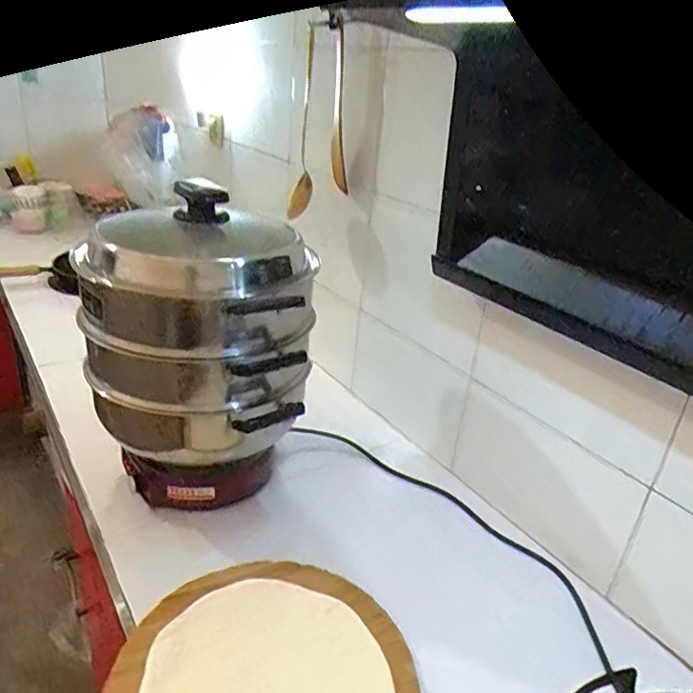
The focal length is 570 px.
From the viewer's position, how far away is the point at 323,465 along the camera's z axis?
1078 millimetres

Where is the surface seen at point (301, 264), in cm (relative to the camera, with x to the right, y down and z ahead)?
(-6.9, -12.5, 86.4)

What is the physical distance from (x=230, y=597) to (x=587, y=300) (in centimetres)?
61.4

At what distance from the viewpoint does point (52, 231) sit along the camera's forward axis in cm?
216.9

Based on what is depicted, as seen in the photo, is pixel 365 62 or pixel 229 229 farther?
pixel 365 62

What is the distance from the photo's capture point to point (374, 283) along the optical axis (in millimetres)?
1243

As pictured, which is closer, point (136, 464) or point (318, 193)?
point (136, 464)

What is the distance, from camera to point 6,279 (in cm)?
164.8

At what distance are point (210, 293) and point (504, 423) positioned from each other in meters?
0.55

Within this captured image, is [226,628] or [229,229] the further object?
[229,229]

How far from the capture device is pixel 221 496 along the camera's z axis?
37.75 inches

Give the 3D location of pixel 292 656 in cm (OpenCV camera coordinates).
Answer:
(-6.5, 37.7, 69.3)

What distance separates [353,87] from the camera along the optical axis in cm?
103.4

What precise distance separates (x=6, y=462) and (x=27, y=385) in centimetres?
27.9

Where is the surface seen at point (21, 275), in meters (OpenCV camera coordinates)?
(-0.959, -0.209, 1.680)

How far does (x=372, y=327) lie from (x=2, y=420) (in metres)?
1.12

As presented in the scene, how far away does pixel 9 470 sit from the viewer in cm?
169.6

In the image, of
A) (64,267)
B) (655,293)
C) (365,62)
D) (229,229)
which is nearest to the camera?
(655,293)

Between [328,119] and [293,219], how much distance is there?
20.1cm

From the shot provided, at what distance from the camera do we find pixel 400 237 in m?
1.19

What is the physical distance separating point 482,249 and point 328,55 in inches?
17.24

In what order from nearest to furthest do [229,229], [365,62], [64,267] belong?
[229,229]
[365,62]
[64,267]

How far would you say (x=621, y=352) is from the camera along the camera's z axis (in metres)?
0.71
